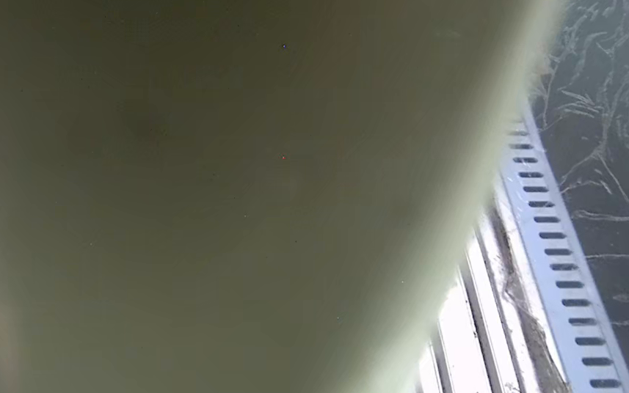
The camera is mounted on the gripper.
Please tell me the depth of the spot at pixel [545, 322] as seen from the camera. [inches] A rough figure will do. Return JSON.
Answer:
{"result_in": 14}
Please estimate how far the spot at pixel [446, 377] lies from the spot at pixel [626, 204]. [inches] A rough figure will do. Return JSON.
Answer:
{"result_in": 7}
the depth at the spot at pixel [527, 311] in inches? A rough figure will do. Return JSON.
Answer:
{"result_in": 14}
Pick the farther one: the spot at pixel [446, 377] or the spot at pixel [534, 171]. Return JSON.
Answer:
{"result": "spot at pixel [534, 171]"}
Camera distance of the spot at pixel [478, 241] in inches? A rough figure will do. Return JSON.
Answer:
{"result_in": 15}
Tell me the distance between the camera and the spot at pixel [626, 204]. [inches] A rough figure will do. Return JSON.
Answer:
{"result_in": 16}
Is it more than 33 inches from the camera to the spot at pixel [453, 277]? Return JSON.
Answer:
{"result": false}
